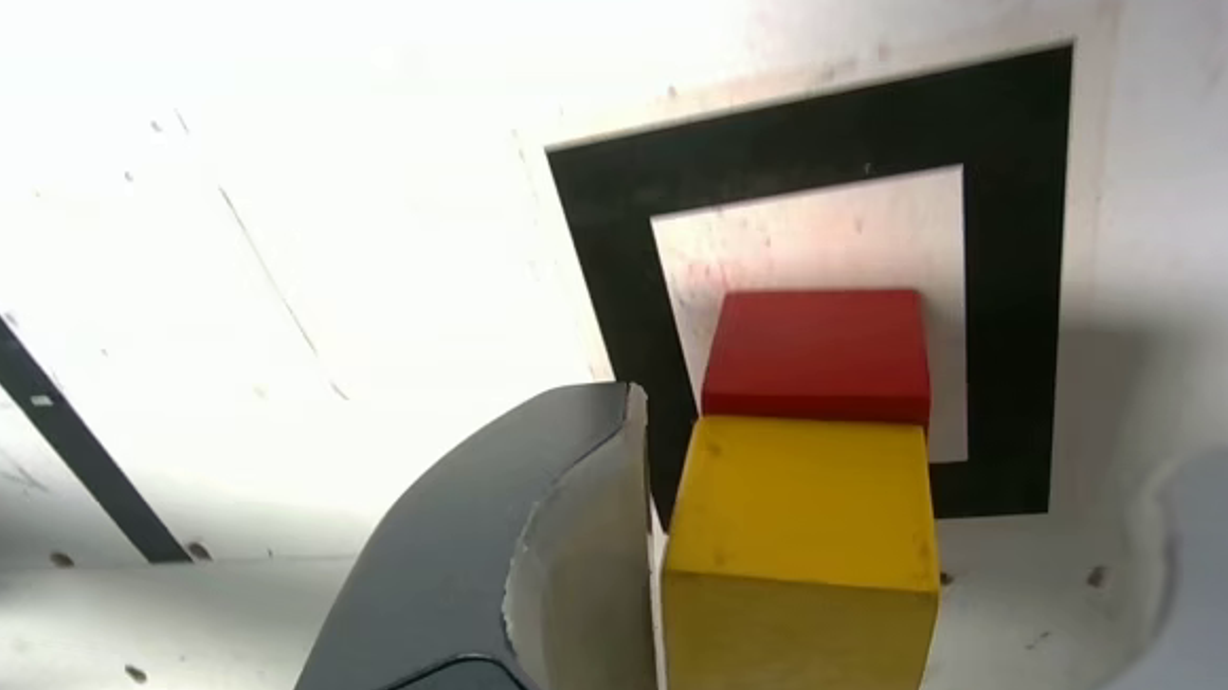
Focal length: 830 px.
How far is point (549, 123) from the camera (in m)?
0.165
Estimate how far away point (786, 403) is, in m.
0.149
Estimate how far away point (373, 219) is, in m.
0.187
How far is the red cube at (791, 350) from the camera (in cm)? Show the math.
True size ≈ 4.0 cm
Edge pixels: (713, 346), (926, 359)
Apparent size = √((926 − 713)² + (359 − 346)²) = 213 px
Distance from the camera = focal length × true size ÷ apparent size = 830 × 4.0 ÷ 213 = 15.6 cm
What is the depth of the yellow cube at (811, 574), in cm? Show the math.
True size ≈ 4.0 cm
Edge pixels: (663, 567), (936, 580)
Apparent size = √((936 − 663)² + (580 − 567)²) = 273 px
Distance from the camera = focal length × true size ÷ apparent size = 830 × 4.0 ÷ 273 = 12.2 cm
